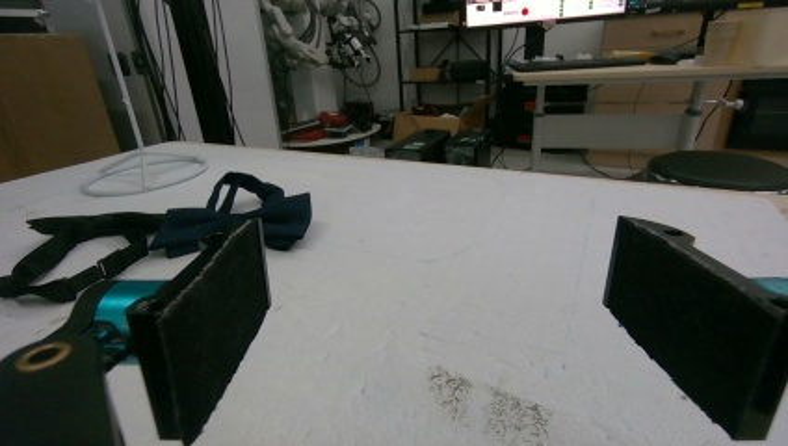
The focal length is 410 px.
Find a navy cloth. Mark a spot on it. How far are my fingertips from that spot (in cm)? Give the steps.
Where the fingertips would meet: at (426, 245), depth ≈ 11.2 cm
Navy cloth: at (190, 223), depth ≈ 30.7 cm
Forward = object depth - fingertip depth = 30.7 - 11.2 = 19.5 cm
Right of the fingertips ≈ -16.4 cm
Down from the fingertips ≈ -0.5 cm
Distance = √(forward² + right² + down²) = √(19.5² + (-16.4)² + (-0.5)²) = 25.5 cm
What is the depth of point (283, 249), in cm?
29.3
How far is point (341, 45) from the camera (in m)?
2.854
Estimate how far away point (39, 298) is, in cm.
25.3
